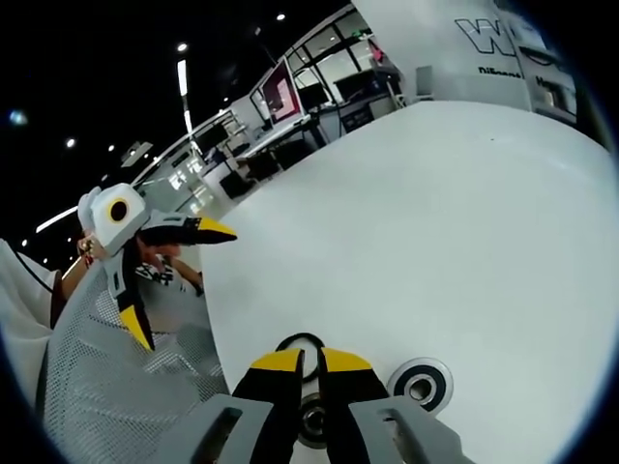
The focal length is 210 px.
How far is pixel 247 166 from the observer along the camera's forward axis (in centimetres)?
348.0

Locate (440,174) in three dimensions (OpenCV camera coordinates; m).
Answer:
(0.192, -0.111, 0.245)

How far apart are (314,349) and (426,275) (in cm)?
11.3

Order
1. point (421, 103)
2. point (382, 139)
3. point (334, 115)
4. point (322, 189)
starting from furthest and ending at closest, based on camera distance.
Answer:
point (334, 115) > point (421, 103) > point (382, 139) > point (322, 189)

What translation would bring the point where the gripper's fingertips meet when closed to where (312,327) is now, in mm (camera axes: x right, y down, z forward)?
(-3, 7, 46)

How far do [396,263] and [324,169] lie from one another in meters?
0.330

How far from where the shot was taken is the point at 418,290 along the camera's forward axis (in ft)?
0.492

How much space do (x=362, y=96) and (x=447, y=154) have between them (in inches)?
84.47

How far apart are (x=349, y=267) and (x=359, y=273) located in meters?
0.014

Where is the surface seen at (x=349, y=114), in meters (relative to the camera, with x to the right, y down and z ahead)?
(0.385, -1.348, 1.703)

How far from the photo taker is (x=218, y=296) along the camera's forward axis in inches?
10.51

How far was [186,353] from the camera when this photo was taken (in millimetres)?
190

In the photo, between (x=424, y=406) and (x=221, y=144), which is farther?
(x=221, y=144)

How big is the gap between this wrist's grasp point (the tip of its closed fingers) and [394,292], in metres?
0.078

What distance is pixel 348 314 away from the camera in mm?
165

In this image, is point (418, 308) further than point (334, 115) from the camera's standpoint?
No

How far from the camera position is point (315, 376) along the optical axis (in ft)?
0.443

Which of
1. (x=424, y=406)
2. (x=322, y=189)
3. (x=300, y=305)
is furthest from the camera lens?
(x=322, y=189)

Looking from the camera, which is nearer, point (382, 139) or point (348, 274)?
point (348, 274)

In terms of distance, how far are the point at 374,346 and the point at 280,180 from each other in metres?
0.489

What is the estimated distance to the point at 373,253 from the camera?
202mm

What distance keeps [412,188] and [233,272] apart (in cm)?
28.9

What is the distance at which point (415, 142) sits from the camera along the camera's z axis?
36.3 centimetres

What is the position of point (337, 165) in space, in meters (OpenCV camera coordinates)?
(0.058, -0.187, 0.431)

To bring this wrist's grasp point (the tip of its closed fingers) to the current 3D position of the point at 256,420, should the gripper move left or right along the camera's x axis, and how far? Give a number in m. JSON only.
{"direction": "left", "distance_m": 0.020}

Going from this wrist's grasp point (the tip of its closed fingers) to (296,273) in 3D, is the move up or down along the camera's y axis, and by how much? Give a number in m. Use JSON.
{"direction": "up", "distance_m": 0.034}

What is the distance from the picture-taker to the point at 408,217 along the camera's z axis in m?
0.214
